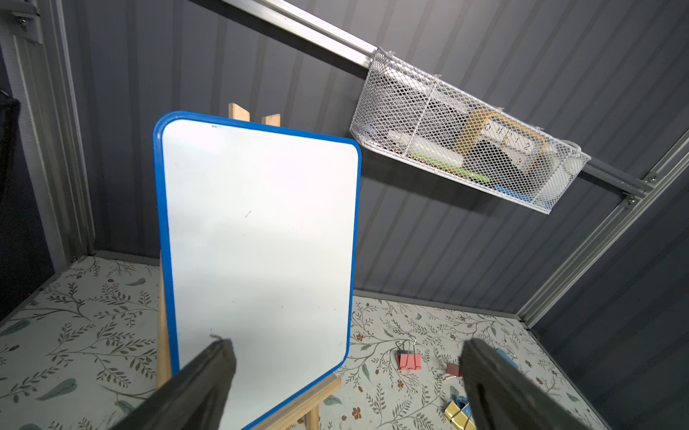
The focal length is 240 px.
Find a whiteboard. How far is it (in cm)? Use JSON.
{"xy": [257, 242], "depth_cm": 23.7}
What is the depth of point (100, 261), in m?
0.447
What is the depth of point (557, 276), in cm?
74.0
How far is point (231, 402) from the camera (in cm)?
24.7
